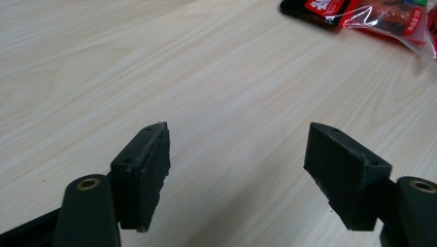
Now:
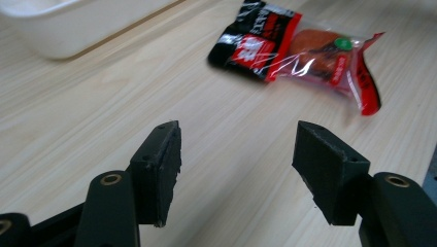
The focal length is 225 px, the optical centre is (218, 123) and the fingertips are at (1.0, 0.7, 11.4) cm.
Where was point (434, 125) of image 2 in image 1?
out of view
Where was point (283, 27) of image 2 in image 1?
out of view
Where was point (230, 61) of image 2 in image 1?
[303, 8]
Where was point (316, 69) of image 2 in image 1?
[389, 21]
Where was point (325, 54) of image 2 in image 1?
[399, 6]
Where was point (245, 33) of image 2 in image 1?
out of view
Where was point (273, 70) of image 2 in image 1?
[346, 19]
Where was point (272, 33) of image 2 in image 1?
out of view
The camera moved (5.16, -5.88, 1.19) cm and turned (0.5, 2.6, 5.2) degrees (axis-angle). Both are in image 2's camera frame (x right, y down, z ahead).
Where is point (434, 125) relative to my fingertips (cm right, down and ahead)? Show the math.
Same point in image 1: out of view, so can't triangulate
Depth by eye ≈ 20.1 cm
Right of the camera ≈ 19.5 cm
Down from the camera ≈ 0.1 cm
From the fingertips = (right, down, depth) − fingertips = (19.5, 0.1, 20.1) − (1.0, 0.7, 11.4) = (18.5, -0.6, 8.7) cm
Is that point where the fingertips would close? no
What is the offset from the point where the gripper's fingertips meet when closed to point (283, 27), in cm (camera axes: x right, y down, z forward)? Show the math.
Same point in image 1: out of view, so can't triangulate
Depth by eye ≈ 23.3 cm
Right of the camera ≈ 6.8 cm
Down from the camera ≈ -10.1 cm
From the fingertips = (right, down, depth) − fingertips = (6.8, -10.1, 23.3) − (1.0, 0.7, 11.4) = (5.8, -10.8, 11.9) cm
Is that point where the fingertips would close? no
